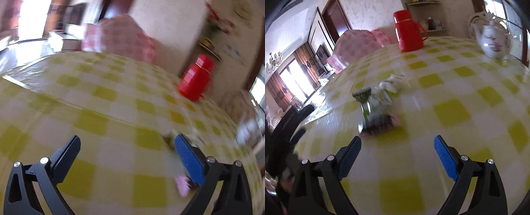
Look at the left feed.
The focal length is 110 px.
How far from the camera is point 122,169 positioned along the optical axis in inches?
6.09

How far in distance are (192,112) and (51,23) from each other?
5.413 metres

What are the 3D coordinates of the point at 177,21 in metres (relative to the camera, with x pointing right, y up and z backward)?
(0.491, 0.903, -0.898)

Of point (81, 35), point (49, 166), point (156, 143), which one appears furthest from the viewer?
point (81, 35)

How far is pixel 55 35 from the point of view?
2312 mm

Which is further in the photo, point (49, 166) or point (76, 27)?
point (76, 27)

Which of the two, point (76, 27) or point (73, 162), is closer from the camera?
point (73, 162)

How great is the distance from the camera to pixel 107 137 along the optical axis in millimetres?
193

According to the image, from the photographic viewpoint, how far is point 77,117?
0.649 ft

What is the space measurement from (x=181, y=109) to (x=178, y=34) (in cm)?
99.0

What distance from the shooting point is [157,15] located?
1.007 meters

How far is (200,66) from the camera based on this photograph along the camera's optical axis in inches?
18.05

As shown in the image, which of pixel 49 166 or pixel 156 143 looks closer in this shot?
pixel 49 166

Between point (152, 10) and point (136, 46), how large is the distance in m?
0.641

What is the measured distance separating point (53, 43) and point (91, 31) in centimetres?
295.4

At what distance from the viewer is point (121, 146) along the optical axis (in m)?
0.189

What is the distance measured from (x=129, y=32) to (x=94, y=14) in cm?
171.9

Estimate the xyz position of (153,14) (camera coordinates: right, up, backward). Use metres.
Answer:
(0.268, 1.129, -1.032)

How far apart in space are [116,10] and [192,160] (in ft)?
7.412

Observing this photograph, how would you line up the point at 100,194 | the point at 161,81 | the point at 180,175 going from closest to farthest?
the point at 100,194
the point at 180,175
the point at 161,81

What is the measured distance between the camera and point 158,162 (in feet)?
0.615

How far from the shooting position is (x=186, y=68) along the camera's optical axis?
3.532ft

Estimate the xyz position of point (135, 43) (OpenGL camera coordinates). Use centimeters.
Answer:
(3.3, 62.0, -99.6)
